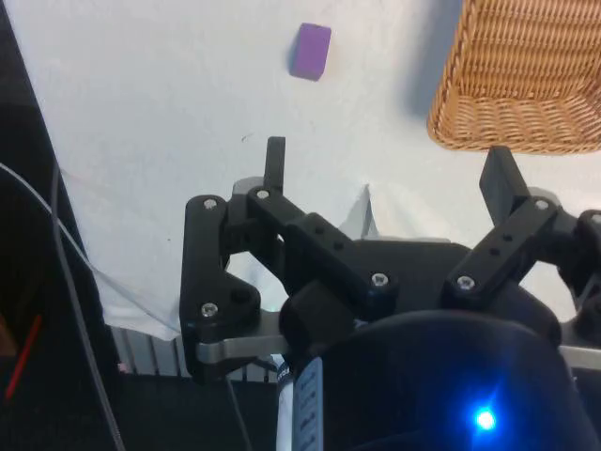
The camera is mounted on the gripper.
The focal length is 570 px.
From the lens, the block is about 54.0 cm away.
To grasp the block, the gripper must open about 2.9 cm.
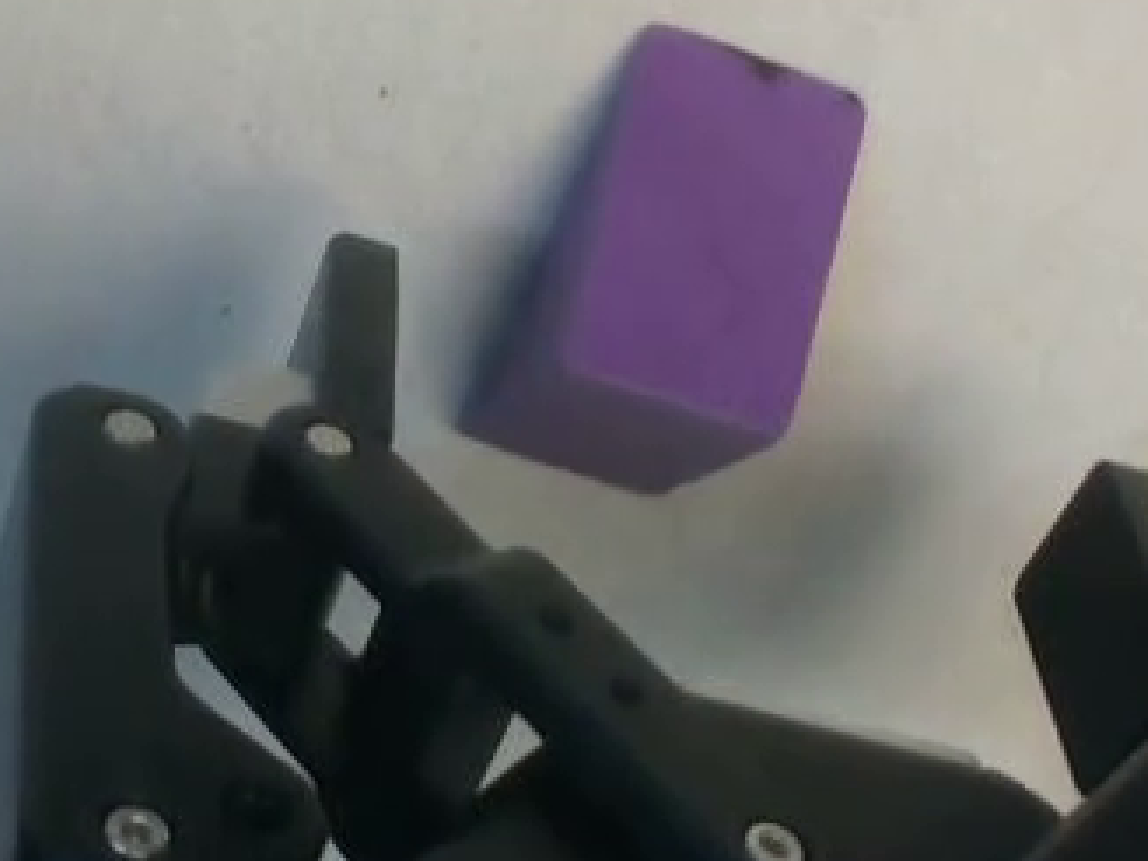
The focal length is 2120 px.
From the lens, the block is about 24.0 cm away.
